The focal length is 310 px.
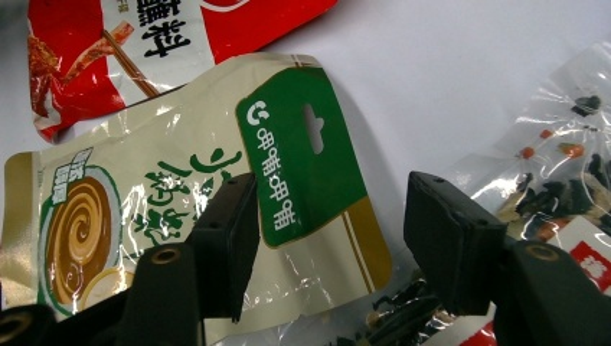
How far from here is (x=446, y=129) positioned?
13.7 cm

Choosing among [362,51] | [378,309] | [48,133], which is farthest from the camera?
[48,133]

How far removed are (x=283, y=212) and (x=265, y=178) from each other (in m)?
0.019

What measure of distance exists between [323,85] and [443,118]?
0.056 meters

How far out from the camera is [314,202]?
0.114m

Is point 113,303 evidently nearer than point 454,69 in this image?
Yes

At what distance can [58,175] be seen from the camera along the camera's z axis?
165 mm

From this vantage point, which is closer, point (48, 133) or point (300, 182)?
point (300, 182)

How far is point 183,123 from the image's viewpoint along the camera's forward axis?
0.536 feet

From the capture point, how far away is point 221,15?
179 mm

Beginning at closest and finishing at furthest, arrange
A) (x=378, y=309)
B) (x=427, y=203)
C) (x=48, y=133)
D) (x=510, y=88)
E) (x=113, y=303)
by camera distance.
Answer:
(x=113, y=303), (x=427, y=203), (x=378, y=309), (x=510, y=88), (x=48, y=133)

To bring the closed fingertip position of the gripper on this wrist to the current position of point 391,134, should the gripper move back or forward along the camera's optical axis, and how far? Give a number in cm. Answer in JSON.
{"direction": "forward", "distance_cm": 2.9}

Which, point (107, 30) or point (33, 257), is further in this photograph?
point (107, 30)

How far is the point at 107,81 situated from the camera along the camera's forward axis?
0.576 ft

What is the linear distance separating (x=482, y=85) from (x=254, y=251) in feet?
0.400

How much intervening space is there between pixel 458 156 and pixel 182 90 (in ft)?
0.467

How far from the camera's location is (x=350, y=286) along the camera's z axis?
0.318ft

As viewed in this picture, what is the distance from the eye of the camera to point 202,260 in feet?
0.220

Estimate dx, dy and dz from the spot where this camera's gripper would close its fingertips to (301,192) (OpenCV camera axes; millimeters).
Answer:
(-10, 1, 7)

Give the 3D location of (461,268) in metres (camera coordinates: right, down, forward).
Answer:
(0.034, 0.021, 0.069)

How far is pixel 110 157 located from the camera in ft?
0.526

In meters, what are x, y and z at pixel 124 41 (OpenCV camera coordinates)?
(-0.106, -0.078, 0.183)

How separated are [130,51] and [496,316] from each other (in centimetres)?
20.9

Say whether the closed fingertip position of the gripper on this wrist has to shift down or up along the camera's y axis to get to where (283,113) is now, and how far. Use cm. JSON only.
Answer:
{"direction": "up", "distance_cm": 3.2}

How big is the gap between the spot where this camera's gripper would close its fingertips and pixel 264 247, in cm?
3.5

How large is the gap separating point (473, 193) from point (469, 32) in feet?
0.270

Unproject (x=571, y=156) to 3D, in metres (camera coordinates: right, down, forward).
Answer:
(0.095, -0.006, 0.111)
